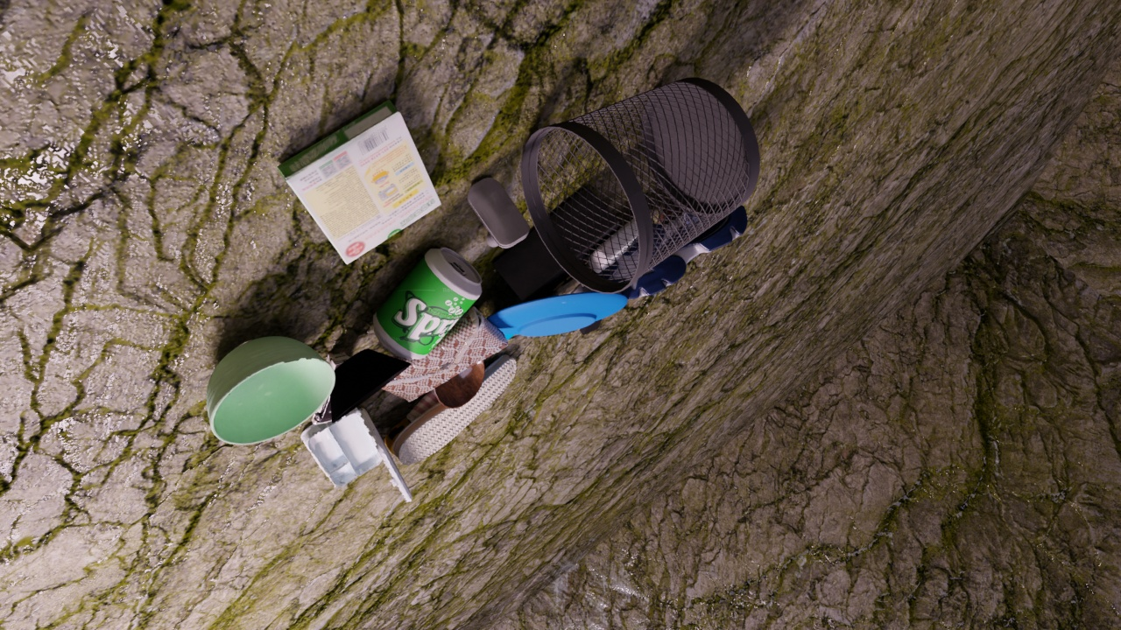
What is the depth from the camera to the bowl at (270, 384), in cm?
96.0
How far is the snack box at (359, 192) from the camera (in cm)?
86.5
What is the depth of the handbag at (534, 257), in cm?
122.7
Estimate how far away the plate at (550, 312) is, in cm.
122.1
